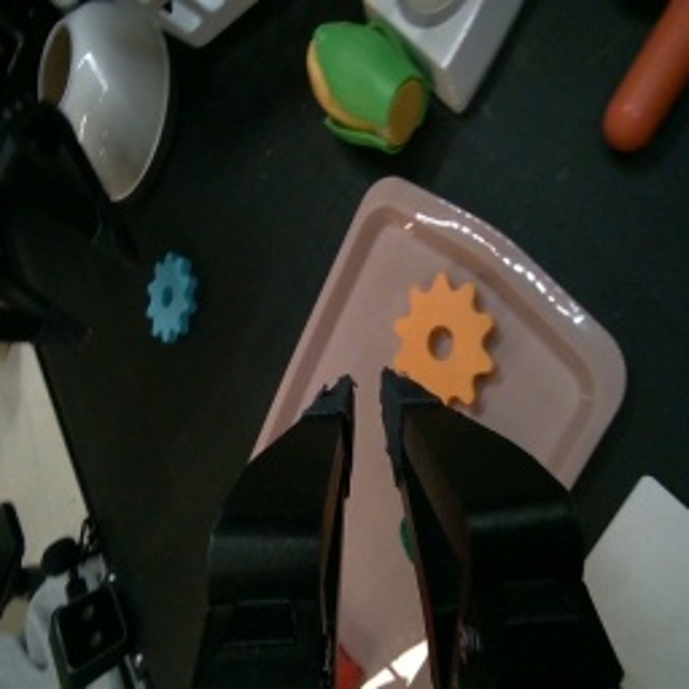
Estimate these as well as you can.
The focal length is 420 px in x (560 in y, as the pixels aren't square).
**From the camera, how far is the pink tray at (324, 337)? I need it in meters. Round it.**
Estimated at 0.26 m.

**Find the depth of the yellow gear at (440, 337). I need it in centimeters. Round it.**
It's about 22 cm away.

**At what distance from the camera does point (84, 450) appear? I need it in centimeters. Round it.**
Looks like 41 cm.

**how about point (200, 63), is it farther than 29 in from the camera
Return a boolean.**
False

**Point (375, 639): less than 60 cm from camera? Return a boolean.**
True

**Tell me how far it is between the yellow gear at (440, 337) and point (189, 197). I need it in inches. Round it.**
Just about 9 in.

